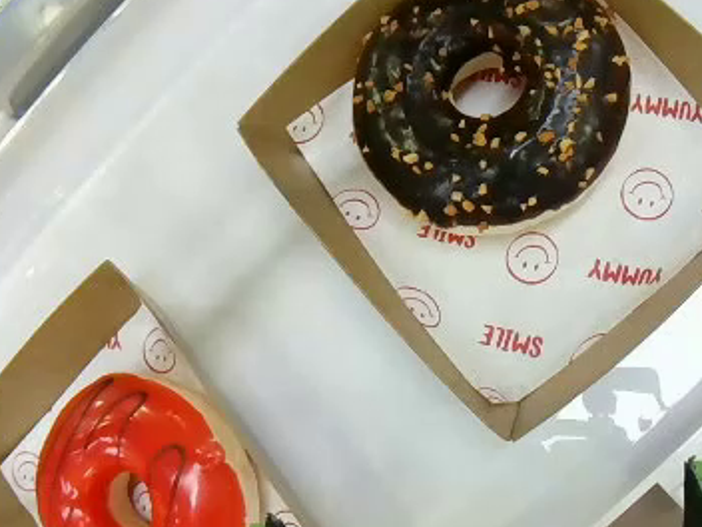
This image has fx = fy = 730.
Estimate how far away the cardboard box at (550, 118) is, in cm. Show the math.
Actual span: about 13.9 cm
Opposite edges: (371, 298), (664, 5)
Apparent span = sqrt((664 - 371)^2 + (298 - 5)^2) = 414 px
Distance = focal length * actual span / apparent span = 730 * 13.9 / 414 = 24.5 cm
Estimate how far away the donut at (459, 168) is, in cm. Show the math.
Actual span: about 8.9 cm
Opposite edges: (353, 93), (627, 93)
Apparent span = 627 - 353 = 274 px
Distance = focal length * actual span / apparent span = 730 * 8.9 / 274 = 23.7 cm
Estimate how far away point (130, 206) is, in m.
0.280
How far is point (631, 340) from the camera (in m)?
0.225
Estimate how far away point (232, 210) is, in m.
0.269
